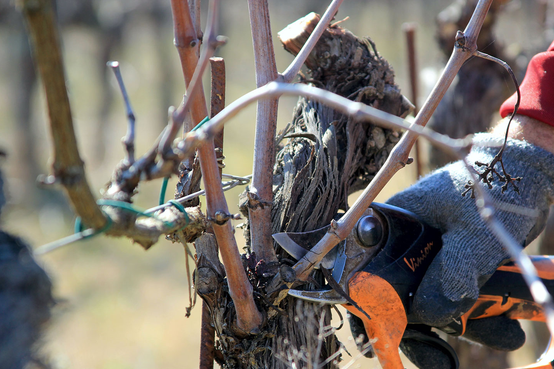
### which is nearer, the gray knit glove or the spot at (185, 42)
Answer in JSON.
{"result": "spot at (185, 42)"}

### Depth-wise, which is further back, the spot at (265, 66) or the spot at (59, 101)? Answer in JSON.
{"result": "spot at (265, 66)"}

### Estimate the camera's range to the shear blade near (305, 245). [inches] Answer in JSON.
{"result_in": 20.1}

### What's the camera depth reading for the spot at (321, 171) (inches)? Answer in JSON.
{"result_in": 21.6}

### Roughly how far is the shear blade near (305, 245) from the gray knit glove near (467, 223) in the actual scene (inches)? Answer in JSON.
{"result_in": 5.5}

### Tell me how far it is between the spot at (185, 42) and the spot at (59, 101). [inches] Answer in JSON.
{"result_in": 3.7}

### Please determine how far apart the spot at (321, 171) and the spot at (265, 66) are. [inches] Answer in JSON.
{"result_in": 3.9}

